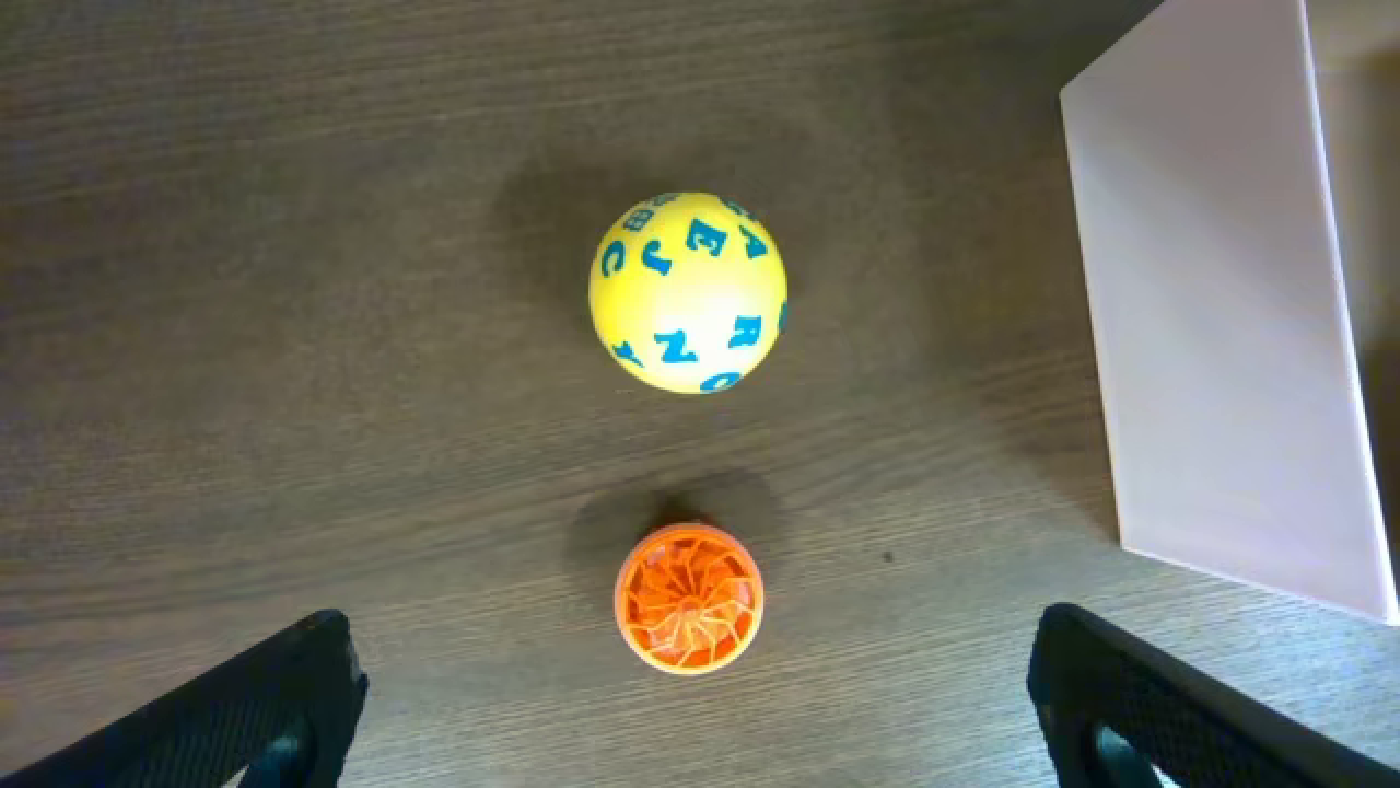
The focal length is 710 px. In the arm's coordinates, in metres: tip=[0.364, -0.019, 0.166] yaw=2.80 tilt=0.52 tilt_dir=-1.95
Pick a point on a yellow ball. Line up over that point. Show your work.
Yellow ball: at (687, 281)
Spot straight below the gripper: (689, 520)
Error right in the picture ≈ -0.001 m
Error up in the picture ≈ 0.075 m
Picture right, in the arm's axes = (cos(yaw), sin(yaw)) = (cos(2.80), sin(2.80)) = (-0.942, 0.335)
Picture up, in the arm's axes = (-sin(yaw), cos(yaw)) = (-0.335, -0.942)
Move = error right × picture right + error up × picture up = -0.001 × (-0.942, 0.335) + 0.075 × (-0.335, -0.942) = (-0.024, -0.071) m
Target = tip + move = (0.364, -0.019) + (-0.024, -0.071) = (0.340, -0.090) m
Length of the move = √((-0.024)² + (-0.071)²) = 0.075 m
Lined up before the move (within 0.02 m)? 0.075 ≥ 0.02, so no
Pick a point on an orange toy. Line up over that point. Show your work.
Orange toy: at (687, 598)
Spot straight below the gripper: (689, 520)
Error right in the picture ≈ -0.001 m
Error up in the picture ≈ -0.025 m
Picture right, in the arm's axes = (cos(yaw), sin(yaw)) = (cos(2.80), sin(2.80)) = (-0.942, 0.335)
Picture up, in the arm's axes = (-sin(yaw), cos(yaw)) = (-0.335, -0.942)
Move = error right × picture right + error up × picture up = -0.001 × (-0.942, 0.335) + (-0.025) × (-0.335, -0.942) = (0.009, 0.023) m
Target = tip + move = (0.364, -0.019) + (0.009, 0.023) = (0.373, 0.004) m
Length of the move = √(0.009² + 0.023²) = 0.025 m
Lined up before the move (within 0.02 m)? 0.025 ≥ 0.02, so no
